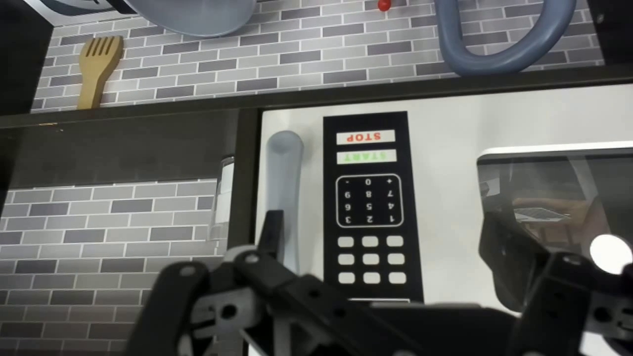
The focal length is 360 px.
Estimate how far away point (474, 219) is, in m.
0.180
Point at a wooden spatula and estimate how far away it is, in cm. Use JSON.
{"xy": [102, 51], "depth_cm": 40.6}
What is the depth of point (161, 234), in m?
0.336
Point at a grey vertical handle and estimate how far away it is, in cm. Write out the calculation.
Pixel: (284, 145)
Endpoints: (266, 200), (297, 201)
Size in the image = √((297 - 266)² + (201 - 200)²) = 31 px
Real size ≈ 1.5 cm
Depth = focal length × real size / size in the image = 360 × 1.5 / 31 = 17.4 cm
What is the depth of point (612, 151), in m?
0.181
